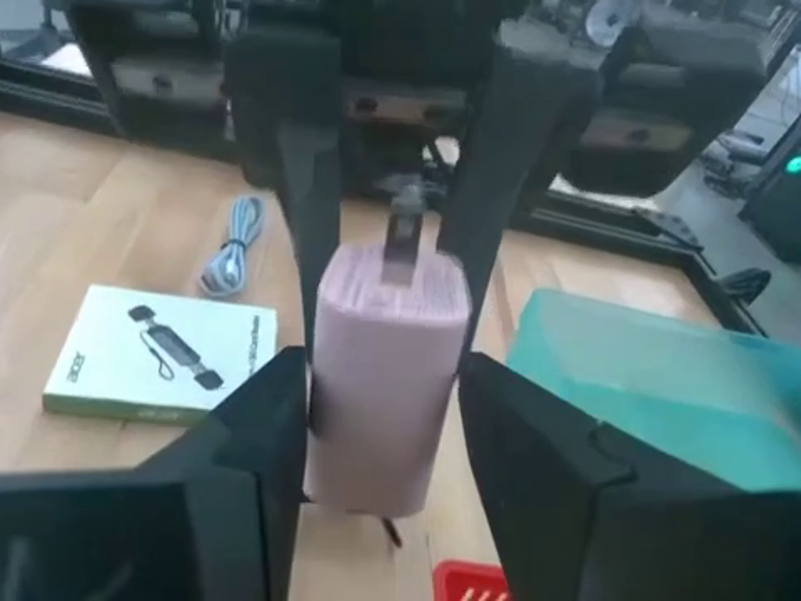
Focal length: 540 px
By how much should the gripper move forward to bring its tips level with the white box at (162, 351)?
It's 18 cm.

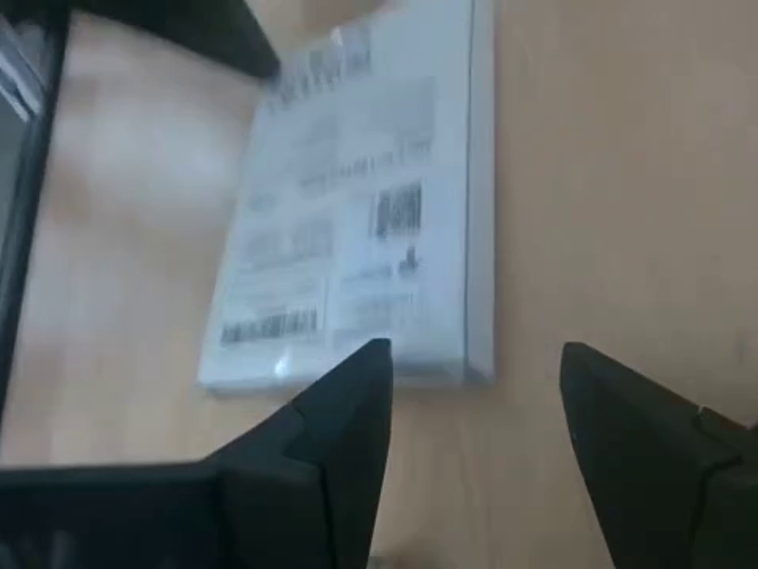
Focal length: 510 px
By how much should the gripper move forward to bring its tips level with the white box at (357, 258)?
It's 3 cm.

